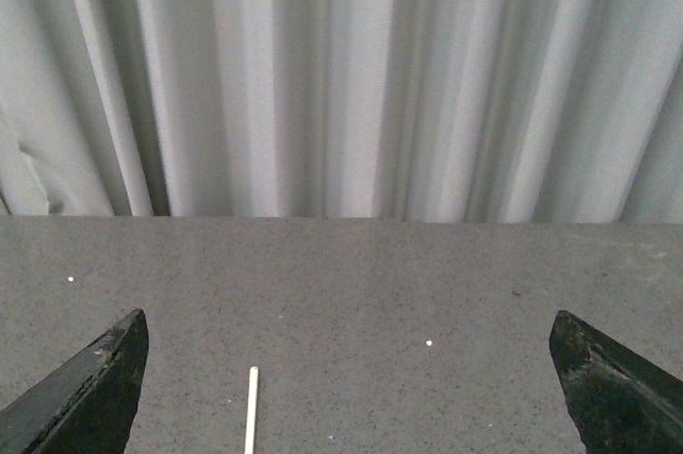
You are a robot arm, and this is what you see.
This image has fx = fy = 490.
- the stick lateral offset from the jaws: left by 5 cm
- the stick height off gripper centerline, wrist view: down by 28 cm
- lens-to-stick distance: 45 cm
